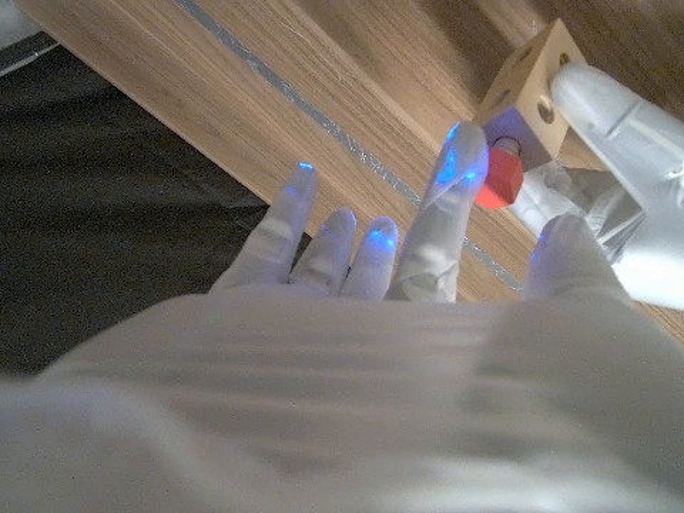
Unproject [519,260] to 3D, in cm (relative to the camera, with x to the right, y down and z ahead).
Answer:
(22.9, 0.4, 39.0)

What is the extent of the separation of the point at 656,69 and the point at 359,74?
23.1 cm

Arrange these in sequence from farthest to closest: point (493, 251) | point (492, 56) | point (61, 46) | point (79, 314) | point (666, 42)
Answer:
point (61, 46)
point (79, 314)
point (493, 251)
point (492, 56)
point (666, 42)

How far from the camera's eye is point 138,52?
46.4 centimetres

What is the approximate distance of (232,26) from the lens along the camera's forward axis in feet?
1.159

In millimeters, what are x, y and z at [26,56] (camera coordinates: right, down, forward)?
(-477, -281, 544)

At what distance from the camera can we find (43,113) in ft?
1.730

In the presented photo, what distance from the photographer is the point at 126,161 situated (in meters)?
0.545

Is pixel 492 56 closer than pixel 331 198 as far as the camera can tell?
Yes

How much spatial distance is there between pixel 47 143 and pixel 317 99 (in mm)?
431

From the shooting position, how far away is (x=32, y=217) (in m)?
0.487

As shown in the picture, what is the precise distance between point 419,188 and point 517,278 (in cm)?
18.2

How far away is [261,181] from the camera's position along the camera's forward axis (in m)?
0.555

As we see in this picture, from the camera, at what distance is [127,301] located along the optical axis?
1.625 feet

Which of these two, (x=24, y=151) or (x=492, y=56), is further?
(x=24, y=151)

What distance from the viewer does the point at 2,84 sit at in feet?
1.716

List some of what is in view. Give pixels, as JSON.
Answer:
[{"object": "screw", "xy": [503, 174]}, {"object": "block", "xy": [536, 89]}]

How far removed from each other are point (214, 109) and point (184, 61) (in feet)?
0.191
